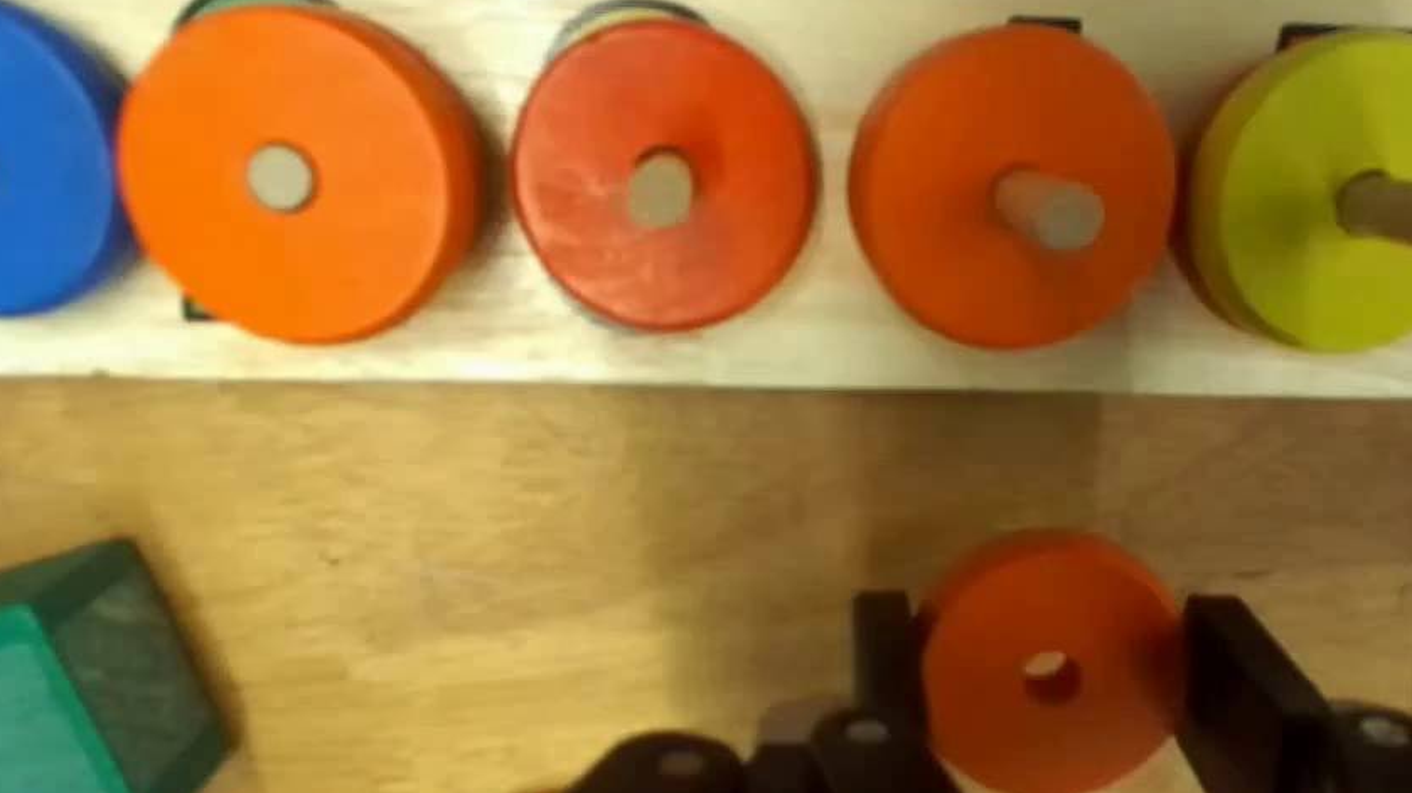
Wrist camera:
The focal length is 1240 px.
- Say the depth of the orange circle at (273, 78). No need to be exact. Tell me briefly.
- The camera is 13 cm from the orange circle at (273, 78).
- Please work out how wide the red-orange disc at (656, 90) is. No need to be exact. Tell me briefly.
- Maybe 4 cm.
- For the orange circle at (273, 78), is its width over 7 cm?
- nope
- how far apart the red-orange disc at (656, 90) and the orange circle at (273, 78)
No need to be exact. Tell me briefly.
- That's roughly 4 cm.
